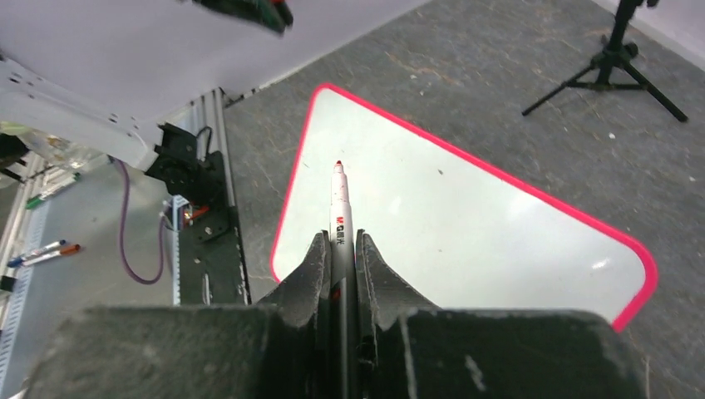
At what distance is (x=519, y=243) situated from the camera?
0.889 ft

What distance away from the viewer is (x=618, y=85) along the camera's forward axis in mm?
486

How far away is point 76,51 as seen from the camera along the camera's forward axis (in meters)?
0.699

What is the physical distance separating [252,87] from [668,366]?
0.867m

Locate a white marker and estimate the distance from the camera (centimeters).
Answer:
(341,212), 15.7 centimeters

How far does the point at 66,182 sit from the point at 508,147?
0.960 metres

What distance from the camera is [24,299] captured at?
2.272ft

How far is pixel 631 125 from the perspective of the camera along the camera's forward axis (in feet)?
1.548

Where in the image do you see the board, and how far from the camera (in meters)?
(465, 224), 0.299 meters

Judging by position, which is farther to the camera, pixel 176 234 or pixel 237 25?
pixel 237 25

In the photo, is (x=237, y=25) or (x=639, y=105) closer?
(x=639, y=105)

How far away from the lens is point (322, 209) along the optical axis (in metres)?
0.424

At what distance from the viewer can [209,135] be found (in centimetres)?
75.3

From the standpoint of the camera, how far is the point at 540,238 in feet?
0.854

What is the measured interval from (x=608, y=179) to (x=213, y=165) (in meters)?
0.641

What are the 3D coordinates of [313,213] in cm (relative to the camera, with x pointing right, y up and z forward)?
(-4.4, -1.5, 43.4)

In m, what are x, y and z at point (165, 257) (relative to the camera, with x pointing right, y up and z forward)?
(-0.324, -0.099, 0.627)

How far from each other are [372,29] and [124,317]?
820mm

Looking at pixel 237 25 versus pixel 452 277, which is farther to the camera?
pixel 237 25
